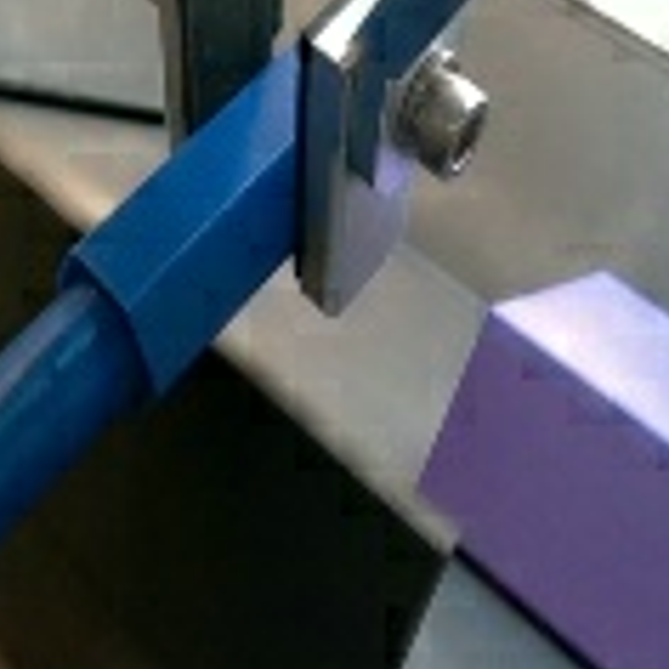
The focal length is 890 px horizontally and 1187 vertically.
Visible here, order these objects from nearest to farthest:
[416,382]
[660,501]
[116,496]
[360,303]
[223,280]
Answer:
[223,280]
[116,496]
[660,501]
[416,382]
[360,303]

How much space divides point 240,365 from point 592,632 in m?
0.145

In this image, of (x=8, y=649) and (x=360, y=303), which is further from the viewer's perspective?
(x=360, y=303)

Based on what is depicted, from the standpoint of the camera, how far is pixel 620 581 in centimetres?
24.3

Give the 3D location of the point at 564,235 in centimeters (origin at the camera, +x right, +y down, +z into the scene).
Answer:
(13.4, -4.3, 54.2)

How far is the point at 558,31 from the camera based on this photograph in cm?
55.2

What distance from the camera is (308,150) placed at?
0.418 ft

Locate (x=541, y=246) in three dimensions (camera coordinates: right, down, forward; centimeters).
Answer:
(12.2, -3.9, 54.6)

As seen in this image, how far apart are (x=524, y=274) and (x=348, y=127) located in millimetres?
441

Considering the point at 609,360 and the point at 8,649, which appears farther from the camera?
the point at 609,360

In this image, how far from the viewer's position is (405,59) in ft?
0.377

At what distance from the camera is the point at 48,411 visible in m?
0.113

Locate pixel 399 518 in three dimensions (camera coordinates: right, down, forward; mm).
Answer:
(10, 21, 135)

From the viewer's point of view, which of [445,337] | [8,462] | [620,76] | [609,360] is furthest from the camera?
[620,76]

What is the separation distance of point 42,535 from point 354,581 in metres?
0.061

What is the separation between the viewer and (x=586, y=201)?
540 mm

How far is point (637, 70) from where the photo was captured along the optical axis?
1.760ft

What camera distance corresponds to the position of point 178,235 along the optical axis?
0.407ft

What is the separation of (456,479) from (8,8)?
10.58 inches

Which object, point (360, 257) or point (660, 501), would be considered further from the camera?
point (660, 501)

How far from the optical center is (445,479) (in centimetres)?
26.2

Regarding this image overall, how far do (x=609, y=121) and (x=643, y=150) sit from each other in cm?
2.3
